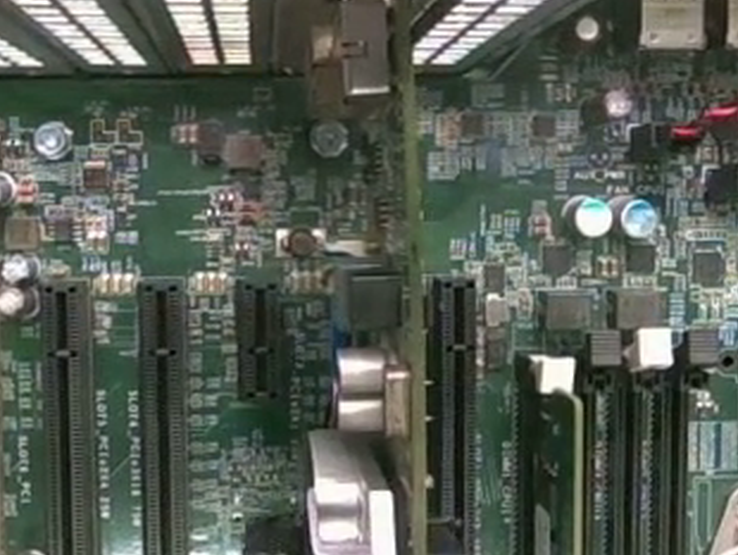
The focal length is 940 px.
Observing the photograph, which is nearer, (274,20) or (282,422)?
(274,20)

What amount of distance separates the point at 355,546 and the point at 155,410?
0.085m

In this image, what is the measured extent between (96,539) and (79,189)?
76mm

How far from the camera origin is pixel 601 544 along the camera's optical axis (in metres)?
0.213

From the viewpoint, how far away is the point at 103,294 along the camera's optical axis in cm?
19.8

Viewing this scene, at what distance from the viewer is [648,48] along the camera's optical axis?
193 millimetres

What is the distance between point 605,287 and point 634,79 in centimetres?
4.5

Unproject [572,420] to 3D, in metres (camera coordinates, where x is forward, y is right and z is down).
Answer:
(0.180, 0.038, 0.027)

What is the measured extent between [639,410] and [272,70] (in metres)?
0.107

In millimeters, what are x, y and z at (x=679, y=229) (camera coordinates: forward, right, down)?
(211, 68, -11)

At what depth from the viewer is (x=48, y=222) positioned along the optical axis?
0.195m

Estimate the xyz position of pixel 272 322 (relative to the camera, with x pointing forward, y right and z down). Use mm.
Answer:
(197, -20, 9)

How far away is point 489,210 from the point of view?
0.206 metres

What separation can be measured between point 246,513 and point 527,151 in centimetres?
10.0

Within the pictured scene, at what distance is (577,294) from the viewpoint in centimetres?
20.6

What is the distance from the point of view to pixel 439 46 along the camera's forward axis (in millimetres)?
165

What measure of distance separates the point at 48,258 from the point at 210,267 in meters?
0.035

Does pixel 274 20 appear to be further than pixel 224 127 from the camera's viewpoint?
No

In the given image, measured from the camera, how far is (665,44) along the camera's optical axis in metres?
0.191

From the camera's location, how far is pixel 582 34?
0.637 ft
